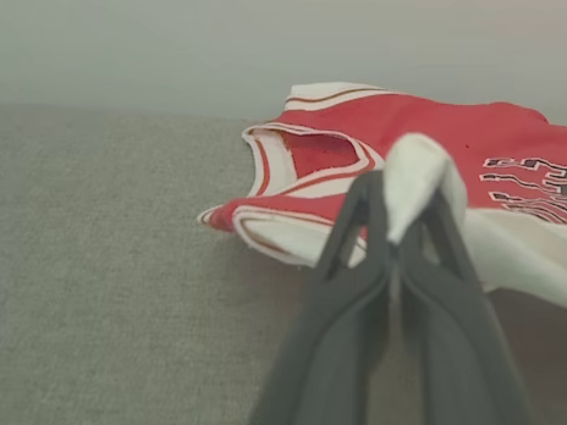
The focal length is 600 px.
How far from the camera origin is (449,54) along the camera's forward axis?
1.855ft

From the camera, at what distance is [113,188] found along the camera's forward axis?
1.162ft

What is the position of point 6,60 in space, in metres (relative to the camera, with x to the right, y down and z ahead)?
(-0.256, -0.145, 0.613)

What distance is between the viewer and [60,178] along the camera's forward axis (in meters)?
0.362

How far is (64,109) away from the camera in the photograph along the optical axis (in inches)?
17.12

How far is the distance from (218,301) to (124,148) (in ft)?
0.488

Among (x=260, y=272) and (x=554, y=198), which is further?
(x=554, y=198)

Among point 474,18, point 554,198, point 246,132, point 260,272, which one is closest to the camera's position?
point 260,272

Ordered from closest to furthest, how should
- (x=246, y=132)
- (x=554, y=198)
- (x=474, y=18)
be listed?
(x=554, y=198) < (x=246, y=132) < (x=474, y=18)

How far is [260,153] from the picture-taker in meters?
0.383

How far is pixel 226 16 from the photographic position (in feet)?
1.847

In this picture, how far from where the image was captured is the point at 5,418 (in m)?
0.244

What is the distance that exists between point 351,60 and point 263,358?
0.388 meters

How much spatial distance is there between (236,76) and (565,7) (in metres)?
0.328

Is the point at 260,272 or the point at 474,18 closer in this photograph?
the point at 260,272

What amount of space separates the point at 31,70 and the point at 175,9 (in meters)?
0.156

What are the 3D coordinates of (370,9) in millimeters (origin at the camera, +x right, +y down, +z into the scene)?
(79, -190, 545)

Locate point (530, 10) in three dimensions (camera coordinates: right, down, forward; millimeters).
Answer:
(234, -194, 530)

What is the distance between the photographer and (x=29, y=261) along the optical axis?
306 millimetres

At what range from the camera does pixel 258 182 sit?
0.358 metres

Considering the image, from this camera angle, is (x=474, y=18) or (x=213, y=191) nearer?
(x=213, y=191)

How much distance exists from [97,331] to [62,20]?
0.401 meters

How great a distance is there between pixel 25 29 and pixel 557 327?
533 millimetres
